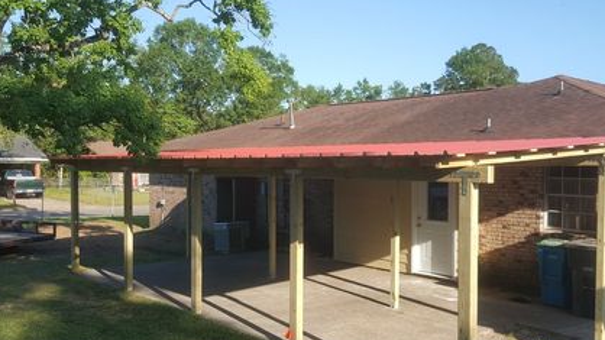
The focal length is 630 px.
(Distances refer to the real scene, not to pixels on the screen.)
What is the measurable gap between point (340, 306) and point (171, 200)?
1134 centimetres

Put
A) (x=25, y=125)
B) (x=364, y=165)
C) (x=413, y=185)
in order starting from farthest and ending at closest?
1. (x=413, y=185)
2. (x=25, y=125)
3. (x=364, y=165)

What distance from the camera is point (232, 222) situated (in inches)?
676

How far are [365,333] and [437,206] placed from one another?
446 cm

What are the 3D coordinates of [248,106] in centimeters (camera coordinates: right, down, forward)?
(-451, -532, 5362)

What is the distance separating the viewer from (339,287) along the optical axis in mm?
11468

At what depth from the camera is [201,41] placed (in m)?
58.0

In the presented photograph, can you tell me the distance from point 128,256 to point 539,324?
22.8ft

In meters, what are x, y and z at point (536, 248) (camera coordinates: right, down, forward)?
(3.81, 1.27, 10.12)

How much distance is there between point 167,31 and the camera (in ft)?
195

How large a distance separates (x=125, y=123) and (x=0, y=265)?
6.92 m

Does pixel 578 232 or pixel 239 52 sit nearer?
pixel 578 232

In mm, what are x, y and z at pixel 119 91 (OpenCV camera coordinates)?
(-2753, -1176, 9780)

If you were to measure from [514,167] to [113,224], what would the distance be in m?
17.1

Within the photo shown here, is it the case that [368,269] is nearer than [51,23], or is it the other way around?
[51,23]

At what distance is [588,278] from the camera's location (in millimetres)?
8712

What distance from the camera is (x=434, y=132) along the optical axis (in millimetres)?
11209

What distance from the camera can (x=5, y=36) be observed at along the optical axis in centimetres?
1161

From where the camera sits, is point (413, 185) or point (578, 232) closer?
point (578, 232)

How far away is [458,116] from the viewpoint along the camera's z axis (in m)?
12.1

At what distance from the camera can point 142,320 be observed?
9.19 metres

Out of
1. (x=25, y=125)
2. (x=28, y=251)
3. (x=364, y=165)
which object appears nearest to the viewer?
(x=364, y=165)

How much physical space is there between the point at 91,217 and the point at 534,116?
21151 millimetres
